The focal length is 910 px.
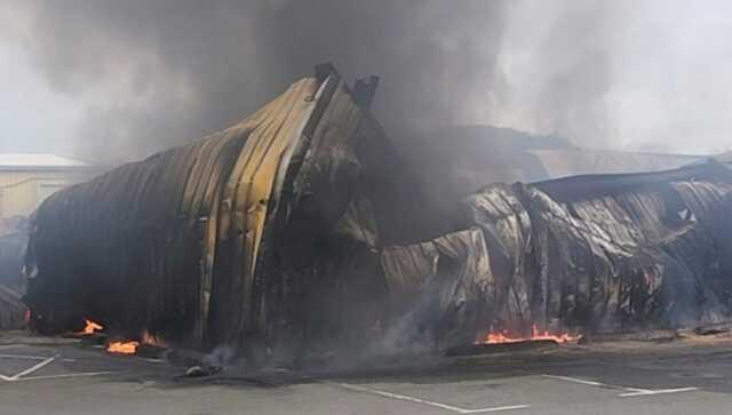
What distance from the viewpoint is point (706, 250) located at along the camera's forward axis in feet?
47.3

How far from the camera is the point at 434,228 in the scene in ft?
39.3

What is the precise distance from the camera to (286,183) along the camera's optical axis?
33.6 feet

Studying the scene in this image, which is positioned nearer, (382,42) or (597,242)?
(597,242)

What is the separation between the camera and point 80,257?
13898mm

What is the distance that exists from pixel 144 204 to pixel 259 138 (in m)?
2.09

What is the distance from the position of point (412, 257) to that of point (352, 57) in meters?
6.71

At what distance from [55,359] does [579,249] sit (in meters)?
7.23

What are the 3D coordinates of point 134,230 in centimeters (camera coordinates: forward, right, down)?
(1220, -312, 31)

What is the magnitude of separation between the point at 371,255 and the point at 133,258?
3548 millimetres

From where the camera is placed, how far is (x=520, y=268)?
1238 cm

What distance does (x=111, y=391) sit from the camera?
8352mm

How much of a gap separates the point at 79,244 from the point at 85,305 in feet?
3.40

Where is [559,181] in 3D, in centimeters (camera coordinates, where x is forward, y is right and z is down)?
(1398, 299, -41)

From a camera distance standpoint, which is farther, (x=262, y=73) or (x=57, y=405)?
(x=262, y=73)

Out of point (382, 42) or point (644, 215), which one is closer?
point (644, 215)

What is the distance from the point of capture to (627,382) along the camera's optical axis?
8.52m

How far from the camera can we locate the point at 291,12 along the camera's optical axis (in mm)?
16766

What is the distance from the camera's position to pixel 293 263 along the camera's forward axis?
1030 centimetres

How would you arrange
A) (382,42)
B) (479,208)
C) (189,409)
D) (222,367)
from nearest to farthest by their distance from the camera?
1. (189,409)
2. (222,367)
3. (479,208)
4. (382,42)

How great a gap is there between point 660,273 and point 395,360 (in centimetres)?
508

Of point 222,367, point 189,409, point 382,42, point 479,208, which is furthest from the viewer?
point 382,42

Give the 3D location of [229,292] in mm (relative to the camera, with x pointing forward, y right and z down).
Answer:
(10344, -1560, 966)
